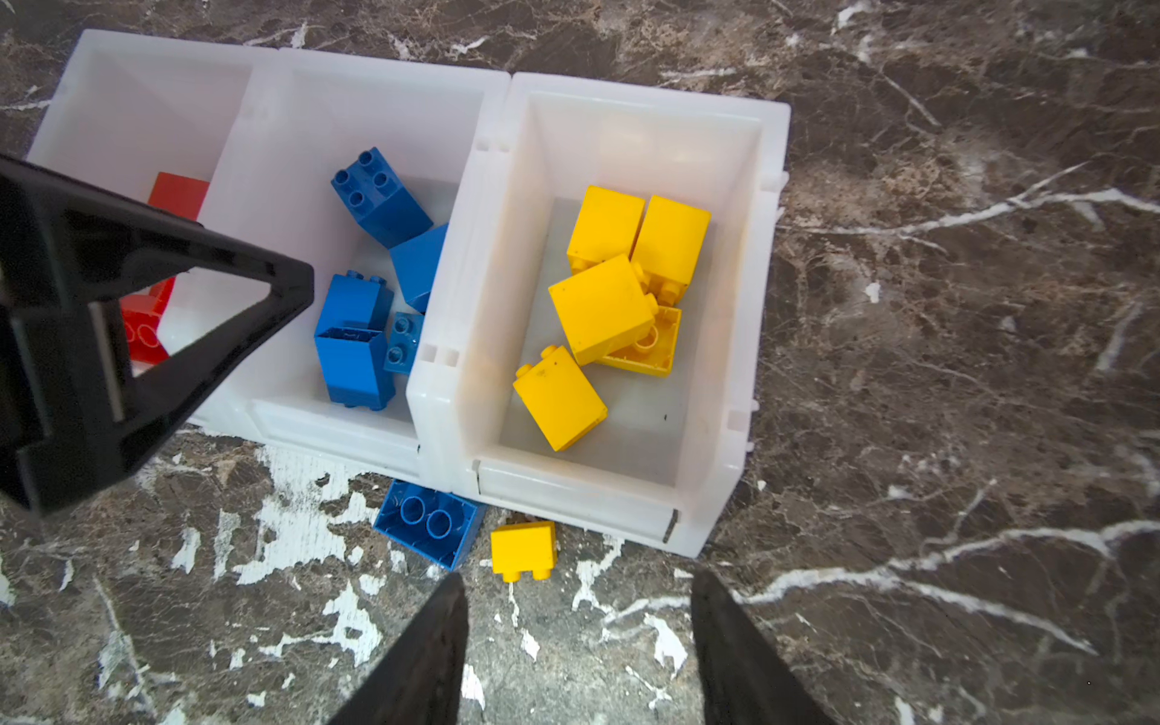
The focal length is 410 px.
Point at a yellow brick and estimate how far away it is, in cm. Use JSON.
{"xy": [606, 310], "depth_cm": 18.0}
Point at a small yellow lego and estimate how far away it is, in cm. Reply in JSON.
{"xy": [674, 228], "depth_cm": 20.8}
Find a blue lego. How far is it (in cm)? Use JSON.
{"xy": [376, 197], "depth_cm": 22.2}
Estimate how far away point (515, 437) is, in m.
0.23
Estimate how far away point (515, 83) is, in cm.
18.1
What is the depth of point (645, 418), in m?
0.23
